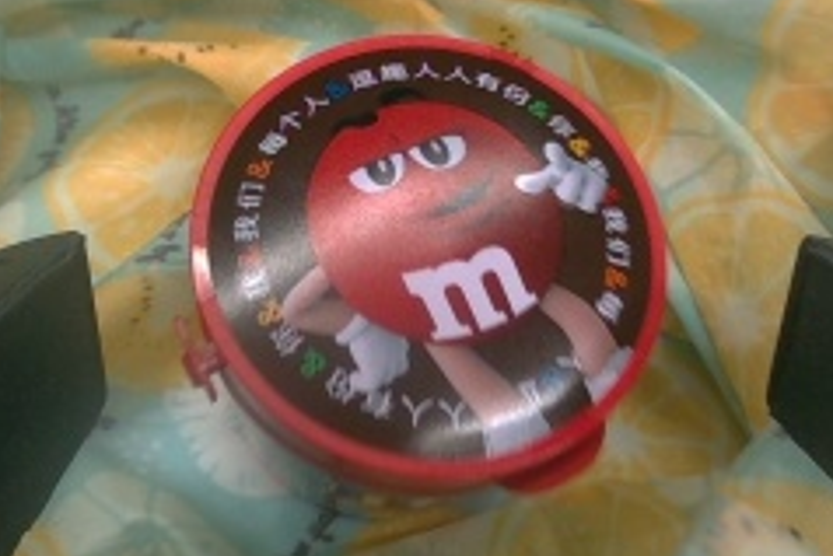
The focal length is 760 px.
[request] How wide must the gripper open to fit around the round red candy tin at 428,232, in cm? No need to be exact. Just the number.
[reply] 6
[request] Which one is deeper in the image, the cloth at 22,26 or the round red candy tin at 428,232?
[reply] cloth
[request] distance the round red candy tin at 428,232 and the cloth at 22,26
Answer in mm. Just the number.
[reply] 116
